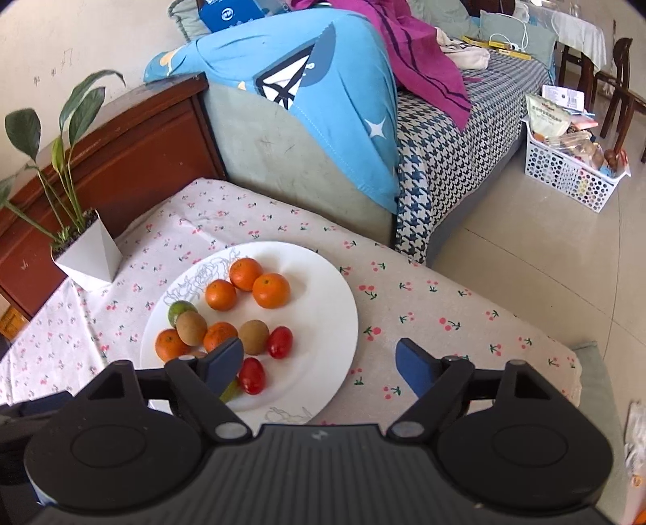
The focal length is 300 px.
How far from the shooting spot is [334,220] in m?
0.391

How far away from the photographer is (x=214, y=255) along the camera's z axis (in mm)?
315

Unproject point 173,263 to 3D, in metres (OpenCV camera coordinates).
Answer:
(-0.181, -0.010, 0.346)

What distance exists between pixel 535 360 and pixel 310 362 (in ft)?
0.624

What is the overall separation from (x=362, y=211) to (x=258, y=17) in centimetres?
42.0

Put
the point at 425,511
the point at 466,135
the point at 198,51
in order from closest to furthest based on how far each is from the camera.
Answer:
the point at 425,511 < the point at 198,51 < the point at 466,135

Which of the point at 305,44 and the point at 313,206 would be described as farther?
the point at 313,206

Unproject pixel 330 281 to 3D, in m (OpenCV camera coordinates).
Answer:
(0.011, 0.008, 0.268)

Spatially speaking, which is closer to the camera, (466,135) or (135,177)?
(135,177)

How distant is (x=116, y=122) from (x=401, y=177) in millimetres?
405

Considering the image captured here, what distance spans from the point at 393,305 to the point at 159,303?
233 millimetres

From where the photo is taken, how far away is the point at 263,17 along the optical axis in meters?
0.390

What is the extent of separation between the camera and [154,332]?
26.2cm

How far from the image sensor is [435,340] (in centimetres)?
22.9

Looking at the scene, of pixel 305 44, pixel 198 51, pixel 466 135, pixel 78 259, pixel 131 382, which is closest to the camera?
pixel 131 382

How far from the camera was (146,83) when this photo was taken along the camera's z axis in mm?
567

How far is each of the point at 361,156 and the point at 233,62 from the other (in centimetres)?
21.8

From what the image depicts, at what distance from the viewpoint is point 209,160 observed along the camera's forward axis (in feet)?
1.591

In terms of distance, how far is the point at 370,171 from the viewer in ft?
1.013

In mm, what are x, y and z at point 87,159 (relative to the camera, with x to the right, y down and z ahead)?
(-332, -161, 315)

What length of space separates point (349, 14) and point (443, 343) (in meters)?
0.314

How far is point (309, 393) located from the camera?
20.5cm

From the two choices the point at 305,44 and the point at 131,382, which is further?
the point at 305,44
